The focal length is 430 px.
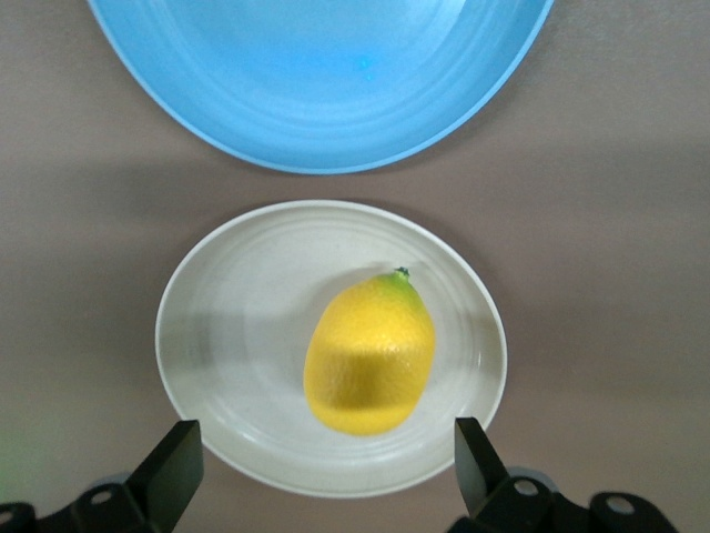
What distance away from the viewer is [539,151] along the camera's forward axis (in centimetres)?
21.4

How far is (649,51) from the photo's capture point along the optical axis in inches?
7.62

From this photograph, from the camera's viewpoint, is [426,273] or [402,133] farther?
[426,273]

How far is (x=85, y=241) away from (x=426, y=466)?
250mm

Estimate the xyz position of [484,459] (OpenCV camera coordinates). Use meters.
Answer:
(0.036, 0.054, 0.120)

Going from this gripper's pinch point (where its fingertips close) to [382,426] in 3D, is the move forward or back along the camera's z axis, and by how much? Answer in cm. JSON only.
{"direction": "forward", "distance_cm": 4.4}

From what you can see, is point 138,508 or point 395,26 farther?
point 395,26

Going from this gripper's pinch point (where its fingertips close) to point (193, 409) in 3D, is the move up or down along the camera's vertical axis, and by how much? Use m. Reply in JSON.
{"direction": "down", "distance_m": 0.027}

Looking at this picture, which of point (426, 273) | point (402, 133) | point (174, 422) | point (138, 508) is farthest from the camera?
point (174, 422)

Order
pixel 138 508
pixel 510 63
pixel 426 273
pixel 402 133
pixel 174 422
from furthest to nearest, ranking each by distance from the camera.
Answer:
pixel 174 422
pixel 426 273
pixel 402 133
pixel 510 63
pixel 138 508

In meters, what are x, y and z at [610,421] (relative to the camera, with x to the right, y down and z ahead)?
(0.162, 0.098, 0.272)

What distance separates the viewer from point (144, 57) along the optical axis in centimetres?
19.1

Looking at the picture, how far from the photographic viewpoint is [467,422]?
14.2 centimetres

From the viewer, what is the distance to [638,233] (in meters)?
0.225

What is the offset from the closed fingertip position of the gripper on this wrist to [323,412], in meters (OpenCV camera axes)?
(-0.006, 0.009, 0.041)

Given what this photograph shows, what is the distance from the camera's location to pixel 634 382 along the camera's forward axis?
0.855 ft

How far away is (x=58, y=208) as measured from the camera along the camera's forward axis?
0.245m

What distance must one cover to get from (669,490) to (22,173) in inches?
17.79

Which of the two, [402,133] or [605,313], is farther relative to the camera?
[605,313]

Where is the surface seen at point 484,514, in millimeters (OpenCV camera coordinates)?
(27, 53, 92)

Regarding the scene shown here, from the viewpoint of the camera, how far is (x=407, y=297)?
210 mm

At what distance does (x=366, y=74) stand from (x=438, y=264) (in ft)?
0.331

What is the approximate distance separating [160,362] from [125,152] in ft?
0.386

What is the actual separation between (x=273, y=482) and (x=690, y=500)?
0.284m

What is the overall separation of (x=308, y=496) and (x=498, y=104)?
292mm

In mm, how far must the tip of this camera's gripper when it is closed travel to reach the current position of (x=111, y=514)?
81

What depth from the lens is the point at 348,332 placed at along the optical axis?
20.1 cm
